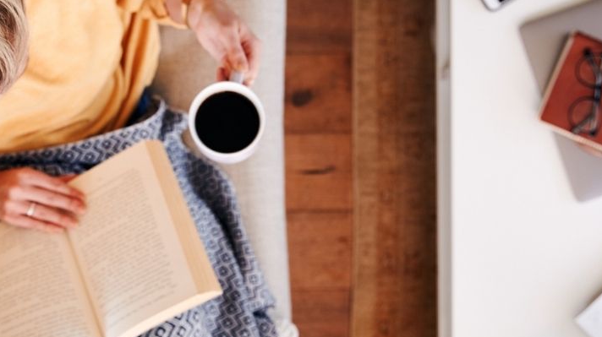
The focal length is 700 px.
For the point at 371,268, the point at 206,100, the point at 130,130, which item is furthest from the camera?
the point at 371,268

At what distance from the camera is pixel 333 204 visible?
153 cm

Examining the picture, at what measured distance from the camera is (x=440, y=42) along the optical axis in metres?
1.20

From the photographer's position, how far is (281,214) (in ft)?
3.74

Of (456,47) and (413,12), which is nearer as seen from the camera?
(456,47)

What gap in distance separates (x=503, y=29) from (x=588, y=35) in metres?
0.11

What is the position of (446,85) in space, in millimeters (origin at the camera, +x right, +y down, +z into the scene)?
(239, -138, 1209)

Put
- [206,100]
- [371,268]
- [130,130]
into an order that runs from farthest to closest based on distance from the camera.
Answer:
[371,268] > [130,130] > [206,100]

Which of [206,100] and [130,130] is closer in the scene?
[206,100]

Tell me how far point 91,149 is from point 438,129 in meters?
0.60

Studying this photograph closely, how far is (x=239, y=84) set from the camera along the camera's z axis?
832 millimetres

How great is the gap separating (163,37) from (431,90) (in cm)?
66

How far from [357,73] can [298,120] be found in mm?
160

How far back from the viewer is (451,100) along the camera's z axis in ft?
3.32

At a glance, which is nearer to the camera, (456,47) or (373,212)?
(456,47)

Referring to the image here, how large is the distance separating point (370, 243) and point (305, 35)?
18.4 inches

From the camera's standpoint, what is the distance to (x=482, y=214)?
1.02 meters

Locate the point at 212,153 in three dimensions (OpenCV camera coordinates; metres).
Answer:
(-0.10, -0.02, 0.82)

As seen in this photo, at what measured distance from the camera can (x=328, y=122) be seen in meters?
1.53

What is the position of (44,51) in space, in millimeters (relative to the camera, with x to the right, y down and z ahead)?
(-331, -152, 880)

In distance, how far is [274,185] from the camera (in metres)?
1.13

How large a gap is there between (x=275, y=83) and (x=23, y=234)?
0.45 metres

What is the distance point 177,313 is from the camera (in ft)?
2.90
